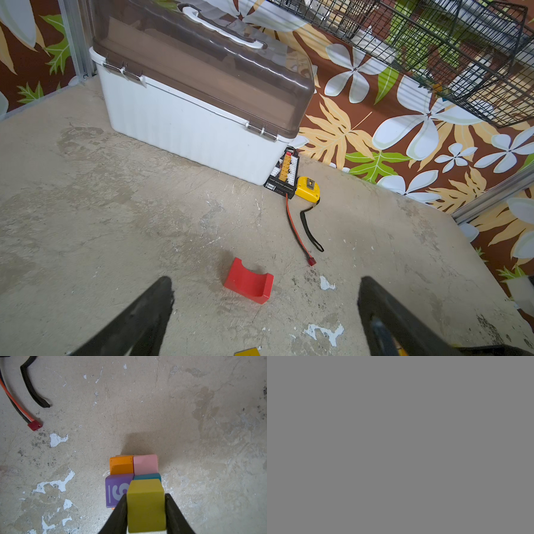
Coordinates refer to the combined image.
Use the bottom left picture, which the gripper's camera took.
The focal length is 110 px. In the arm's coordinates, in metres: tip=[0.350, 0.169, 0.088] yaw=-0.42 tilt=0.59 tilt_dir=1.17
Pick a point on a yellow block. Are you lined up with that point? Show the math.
Yellow block: at (145, 509)
Where the gripper would land: (144, 500)
Gap right in the image ≈ 0.000 m
Gap up in the image ≈ -0.001 m
Image right, in the arm's axes = (cos(yaw), sin(yaw)) = (cos(-0.42), sin(-0.42)) = (0.913, -0.408)
Image up, in the arm's axes = (-sin(yaw), cos(yaw)) = (0.408, 0.913)
Move = gap right * image right + gap up * image up = 0.000 * (0.913, -0.408) + (-0.001) * (0.408, 0.913) = (0.000, -0.001) m
Target = tip + move = (0.350, 0.169) + (0.000, -0.001) = (0.350, 0.168) m
Length of the move = sqrt(0.000^2 + (-0.001)^2) = 0.001 m
Lined up (within 0.02 m)? 0.001 < 0.02, so yes
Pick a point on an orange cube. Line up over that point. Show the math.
Orange cube: at (121, 467)
Where the gripper would land: (144, 500)
Gap right in the image ≈ -0.029 m
Gap up in the image ≈ 0.024 m
Image right, in the arm's axes = (cos(yaw), sin(yaw)) = (cos(-0.42), sin(-0.42)) = (0.913, -0.408)
Image up, in the arm's axes = (-sin(yaw), cos(yaw)) = (0.408, 0.913)
Move = gap right * image right + gap up * image up = -0.029 * (0.913, -0.408) + 0.024 * (0.408, 0.913) = (-0.017, 0.034) m
Target = tip + move = (0.350, 0.169) + (-0.017, 0.034) = (0.333, 0.203) m
Length of the move = sqrt((-0.017)^2 + 0.034^2) = 0.038 m
Lined up before moving (within 0.02 m)? 0.038 >= 0.02, so no
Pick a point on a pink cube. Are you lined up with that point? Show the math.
Pink cube: at (146, 462)
Where the gripper would land: (144, 500)
Gap right in the image ≈ 0.001 m
Gap up in the image ≈ 0.029 m
Image right, in the arm's axes = (cos(yaw), sin(yaw)) = (cos(-0.42), sin(-0.42)) = (0.913, -0.408)
Image up, in the arm's axes = (-sin(yaw), cos(yaw)) = (0.408, 0.913)
Move = gap right * image right + gap up * image up = 0.001 * (0.913, -0.408) + 0.029 * (0.408, 0.913) = (0.013, 0.026) m
Target = tip + move = (0.350, 0.169) + (0.013, 0.026) = (0.363, 0.195) m
Length of the move = sqrt(0.013^2 + 0.026^2) = 0.029 m
Lined up (within 0.02 m)? 0.029 >= 0.02, so no
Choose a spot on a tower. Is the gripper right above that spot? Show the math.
Tower: at (139, 469)
Where the gripper would land: (144, 500)
Gap right in the image ≈ -0.007 m
Gap up in the image ≈ 0.021 m
Image right, in the arm's axes = (cos(yaw), sin(yaw)) = (cos(-0.42), sin(-0.42)) = (0.913, -0.408)
Image up, in the arm's axes = (-sin(yaw), cos(yaw)) = (0.408, 0.913)
Move = gap right * image right + gap up * image up = -0.007 * (0.913, -0.408) + 0.021 * (0.408, 0.913) = (0.002, 0.022) m
Target = tip + move = (0.350, 0.169) + (0.002, 0.022) = (0.352, 0.191) m
Length of the move = sqrt(0.002^2 + 0.022^2) = 0.022 m
Lined up (within 0.02 m)? 0.022 >= 0.02, so no
